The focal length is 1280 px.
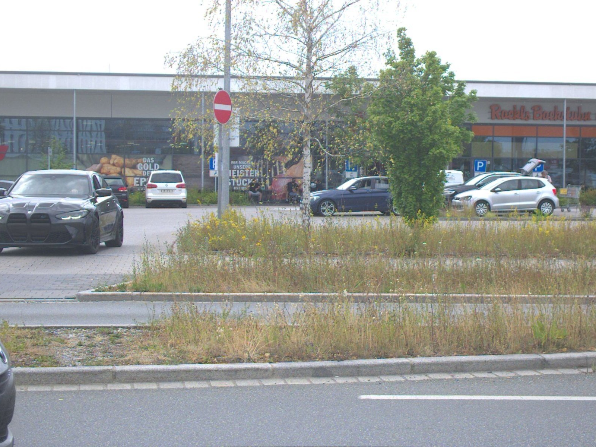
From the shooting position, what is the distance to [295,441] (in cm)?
729

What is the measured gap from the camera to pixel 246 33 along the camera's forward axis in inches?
931

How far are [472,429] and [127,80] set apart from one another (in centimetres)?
5739

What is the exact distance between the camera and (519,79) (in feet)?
218

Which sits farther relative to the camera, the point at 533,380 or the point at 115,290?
the point at 115,290

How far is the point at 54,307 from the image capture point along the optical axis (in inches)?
569

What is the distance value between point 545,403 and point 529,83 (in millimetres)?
59723

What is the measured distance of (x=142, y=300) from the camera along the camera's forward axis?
49.8 ft

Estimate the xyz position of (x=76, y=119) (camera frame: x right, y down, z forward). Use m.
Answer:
(-11.76, -5.47, 67.86)

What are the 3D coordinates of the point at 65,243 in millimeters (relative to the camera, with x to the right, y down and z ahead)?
(-3767, 327, 20736)

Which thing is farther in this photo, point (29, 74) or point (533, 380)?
point (29, 74)

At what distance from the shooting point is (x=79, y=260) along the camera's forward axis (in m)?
20.1

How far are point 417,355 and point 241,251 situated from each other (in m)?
7.96

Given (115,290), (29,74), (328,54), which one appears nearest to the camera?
(115,290)

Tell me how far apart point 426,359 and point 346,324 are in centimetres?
70

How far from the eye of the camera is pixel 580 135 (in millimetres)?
72041

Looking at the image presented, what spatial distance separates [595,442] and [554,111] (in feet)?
216

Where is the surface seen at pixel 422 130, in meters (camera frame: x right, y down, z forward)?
(2.77, -2.05, 28.43)

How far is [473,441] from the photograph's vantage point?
7.33m

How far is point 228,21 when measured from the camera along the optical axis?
2372cm

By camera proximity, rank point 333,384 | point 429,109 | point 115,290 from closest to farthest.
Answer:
point 333,384
point 115,290
point 429,109

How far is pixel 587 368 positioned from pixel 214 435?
3437 mm

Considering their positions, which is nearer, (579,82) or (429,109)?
(429,109)
